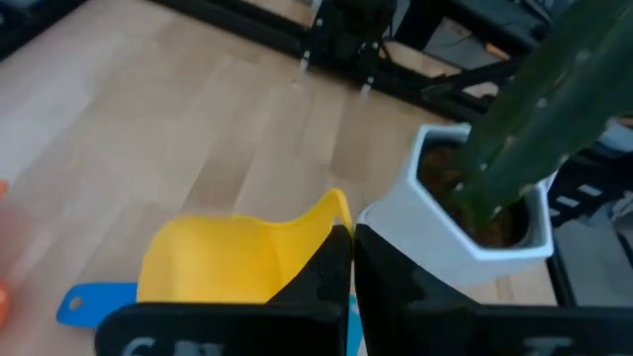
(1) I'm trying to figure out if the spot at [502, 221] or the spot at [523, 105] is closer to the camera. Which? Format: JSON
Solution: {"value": "spot at [523, 105]"}
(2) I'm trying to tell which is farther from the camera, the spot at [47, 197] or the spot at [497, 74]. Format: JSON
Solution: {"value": "spot at [497, 74]"}
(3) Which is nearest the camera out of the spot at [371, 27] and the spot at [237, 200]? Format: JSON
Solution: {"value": "spot at [237, 200]"}
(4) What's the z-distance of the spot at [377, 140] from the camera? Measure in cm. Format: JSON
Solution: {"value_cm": 47.0}
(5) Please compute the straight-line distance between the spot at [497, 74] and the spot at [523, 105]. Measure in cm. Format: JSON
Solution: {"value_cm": 31.6}
